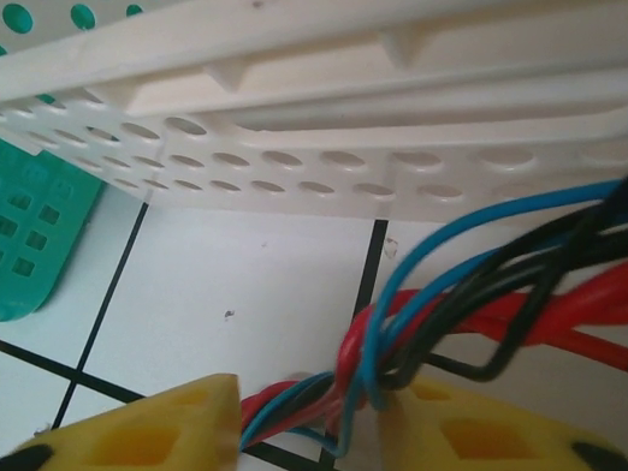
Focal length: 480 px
Pushing the teal basket at column 1, row 213 to the white basket at column 437, row 72 moves it, in depth from the camera, closer
Considering only the image's vertical axis, the way the teal basket at column 1, row 213 lies from the white basket at column 437, row 72 is down.
To avoid the teal basket at column 1, row 213, the gripper should sidestep right.
